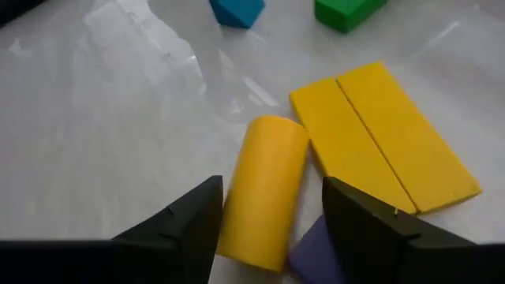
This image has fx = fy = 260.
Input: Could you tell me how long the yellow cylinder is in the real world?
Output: close to 5.9 centimetres
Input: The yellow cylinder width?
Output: Looks like 2.8 centimetres.
